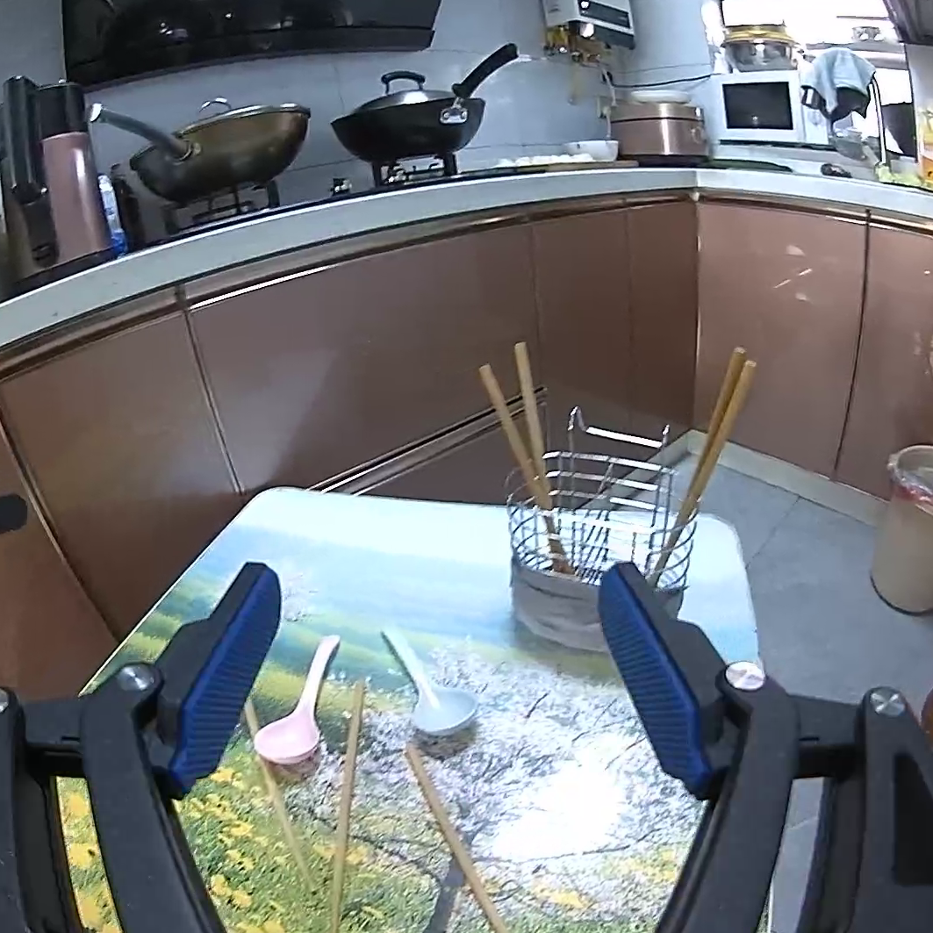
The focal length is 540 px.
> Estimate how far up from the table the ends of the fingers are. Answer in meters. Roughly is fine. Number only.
0.28
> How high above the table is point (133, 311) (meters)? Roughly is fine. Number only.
0.28
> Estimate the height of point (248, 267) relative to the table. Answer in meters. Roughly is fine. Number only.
0.29
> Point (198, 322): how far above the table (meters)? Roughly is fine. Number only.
0.25
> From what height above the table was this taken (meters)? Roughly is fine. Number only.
0.37
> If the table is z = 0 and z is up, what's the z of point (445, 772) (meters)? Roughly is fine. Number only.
0.00
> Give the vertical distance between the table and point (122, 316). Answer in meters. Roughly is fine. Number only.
0.28
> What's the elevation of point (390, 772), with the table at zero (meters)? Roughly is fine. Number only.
0.00
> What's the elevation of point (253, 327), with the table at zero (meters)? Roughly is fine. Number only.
0.22
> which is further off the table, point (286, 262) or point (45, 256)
point (45, 256)
